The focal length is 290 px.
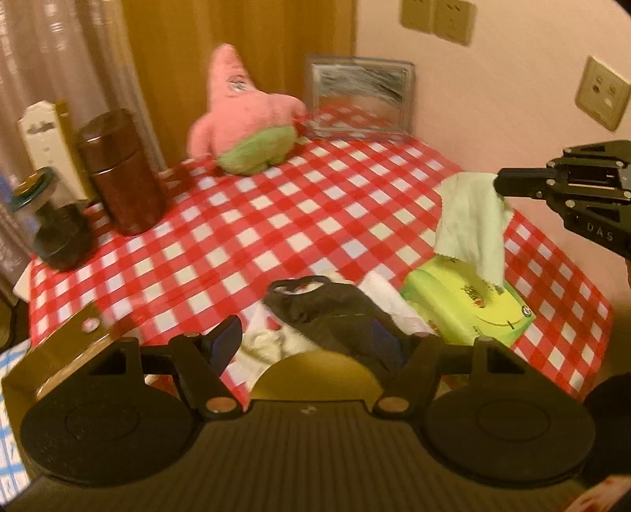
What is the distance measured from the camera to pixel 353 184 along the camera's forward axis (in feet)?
1.63

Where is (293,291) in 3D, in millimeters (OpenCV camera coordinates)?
(-17, 50, 348)

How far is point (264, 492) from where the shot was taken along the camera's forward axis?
1.41 inches

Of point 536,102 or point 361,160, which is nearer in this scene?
point 536,102

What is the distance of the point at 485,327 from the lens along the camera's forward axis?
239 millimetres

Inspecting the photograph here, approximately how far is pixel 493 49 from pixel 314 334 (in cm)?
52.4

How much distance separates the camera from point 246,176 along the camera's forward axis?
51.7 centimetres

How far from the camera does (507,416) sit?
0.150 feet

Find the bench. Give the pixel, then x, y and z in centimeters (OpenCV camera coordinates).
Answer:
[276, 221], at (-4.7, -4.4, 44.9)

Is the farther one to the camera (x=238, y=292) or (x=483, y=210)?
(x=238, y=292)

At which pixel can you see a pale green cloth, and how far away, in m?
(471,223), 0.210 m

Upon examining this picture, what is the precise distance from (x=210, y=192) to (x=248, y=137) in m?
0.12

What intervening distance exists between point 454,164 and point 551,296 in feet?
1.07

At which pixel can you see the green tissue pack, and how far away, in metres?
[465, 301], 0.258 metres

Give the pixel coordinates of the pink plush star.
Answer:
(247, 114)

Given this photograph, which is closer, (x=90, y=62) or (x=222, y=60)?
(x=222, y=60)

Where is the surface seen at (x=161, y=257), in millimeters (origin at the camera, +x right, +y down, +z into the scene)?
(-224, 12, 413)

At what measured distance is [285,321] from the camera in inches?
10.53

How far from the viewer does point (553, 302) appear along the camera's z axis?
0.33 m

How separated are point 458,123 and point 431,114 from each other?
6.8 cm

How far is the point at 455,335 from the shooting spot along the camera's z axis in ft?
0.82
